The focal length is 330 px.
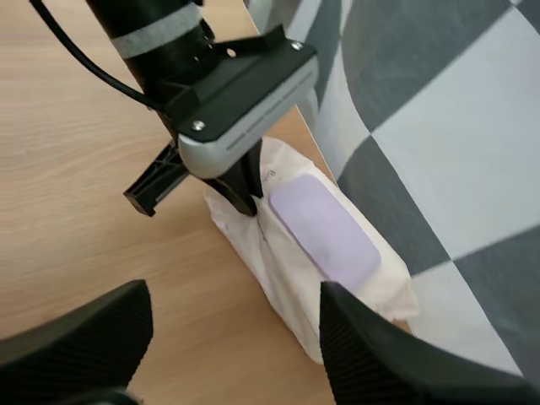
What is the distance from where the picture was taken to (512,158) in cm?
26.9

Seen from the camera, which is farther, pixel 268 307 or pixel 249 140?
pixel 268 307

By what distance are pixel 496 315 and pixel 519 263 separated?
55mm

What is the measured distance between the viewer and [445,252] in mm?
330

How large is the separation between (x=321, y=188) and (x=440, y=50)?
0.169m

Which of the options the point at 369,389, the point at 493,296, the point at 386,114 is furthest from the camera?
the point at 386,114

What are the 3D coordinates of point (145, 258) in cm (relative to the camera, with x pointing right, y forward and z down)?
(-12.1, 31.3, 5.1)

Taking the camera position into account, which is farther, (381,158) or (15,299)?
(381,158)

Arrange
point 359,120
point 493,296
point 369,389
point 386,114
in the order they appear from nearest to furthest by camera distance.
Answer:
point 369,389 → point 493,296 → point 386,114 → point 359,120

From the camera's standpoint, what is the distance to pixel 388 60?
0.346 meters

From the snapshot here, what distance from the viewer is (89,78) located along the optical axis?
381 millimetres

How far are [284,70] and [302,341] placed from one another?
22.5 cm

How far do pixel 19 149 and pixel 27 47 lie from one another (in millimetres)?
143

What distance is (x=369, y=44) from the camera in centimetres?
36.4

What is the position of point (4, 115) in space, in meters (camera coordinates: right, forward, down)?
(-0.276, 0.334, -0.094)

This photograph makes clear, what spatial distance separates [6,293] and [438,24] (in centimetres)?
44.3

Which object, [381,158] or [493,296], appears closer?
[493,296]

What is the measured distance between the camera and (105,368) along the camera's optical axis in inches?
3.49

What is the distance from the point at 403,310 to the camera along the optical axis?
32.7 centimetres

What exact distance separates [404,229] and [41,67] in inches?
17.74

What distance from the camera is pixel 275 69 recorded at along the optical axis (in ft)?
0.655

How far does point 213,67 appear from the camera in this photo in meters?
0.214

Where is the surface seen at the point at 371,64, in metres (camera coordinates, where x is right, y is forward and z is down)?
(0.112, 0.365, -0.159)
